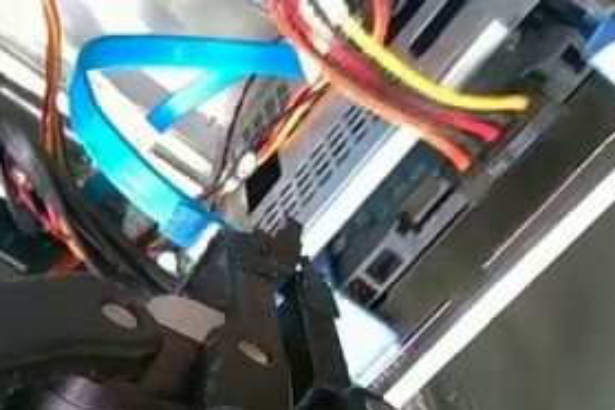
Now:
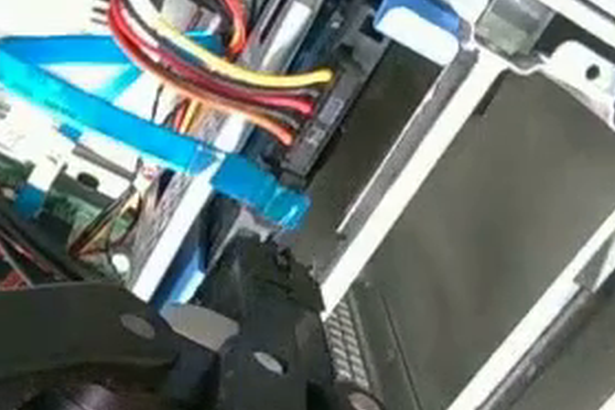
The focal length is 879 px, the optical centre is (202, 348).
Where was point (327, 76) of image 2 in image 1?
[522, 103]
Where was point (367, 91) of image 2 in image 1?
[556, 126]
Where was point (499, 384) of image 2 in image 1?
out of view
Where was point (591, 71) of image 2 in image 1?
out of view
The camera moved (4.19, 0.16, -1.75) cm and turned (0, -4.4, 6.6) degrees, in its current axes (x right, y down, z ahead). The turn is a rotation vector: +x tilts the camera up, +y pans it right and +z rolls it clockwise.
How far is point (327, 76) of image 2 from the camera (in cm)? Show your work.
Same point in image 1: (522, 103)
Lens distortion: small
With the camera's turn undone = (522, 103) rotated by (0, 4.4, -6.6) degrees = (569, 55)
Disparity in x = 569 − 327 = 242 px
Pixels from centre = 569 − 202 = 367 px
Depth = (focal length × move right − pixels from centre × move ahead) / disparity = (879 × 4.19 − 367 × (-1.75)) / 242 = (3683.01 − (-642.25)) / 242 = 4325.26 / 242 = 17.9 cm
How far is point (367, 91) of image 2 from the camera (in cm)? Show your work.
Same point in image 1: (556, 126)
Lens distortion: small
With the camera's turn undone = (556, 126) rotated by (0, 4.4, -6.6) degrees = (608, 74)
Disparity in x = 608 − 367 = 241 px
Pixels from centre = 608 − 202 = 406 px
Depth = (focal length × move right − pixels from centre × move ahead) / disparity = (879 × 4.19 − 406 × (-1.75)) / 241 = (3683.01 − (-710.5)) / 241 = 4393.51 / 241 = 18.2 cm
